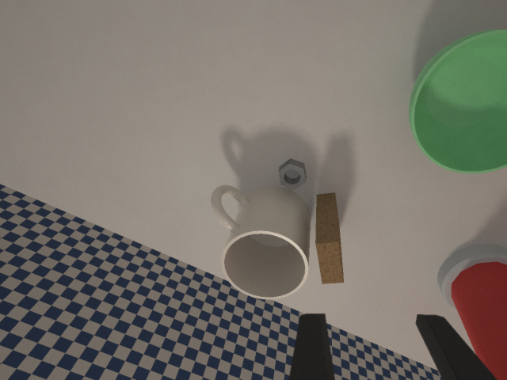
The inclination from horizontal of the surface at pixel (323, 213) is 90°.
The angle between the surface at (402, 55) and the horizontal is 0°.
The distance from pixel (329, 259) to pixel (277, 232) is 2.0 inches.
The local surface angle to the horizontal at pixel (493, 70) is 1°.
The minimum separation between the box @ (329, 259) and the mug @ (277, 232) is 0.4 inches.
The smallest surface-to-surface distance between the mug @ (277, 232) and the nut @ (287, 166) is 0.3 inches.
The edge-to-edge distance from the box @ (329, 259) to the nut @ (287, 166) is 0.9 inches.
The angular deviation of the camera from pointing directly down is 30°.
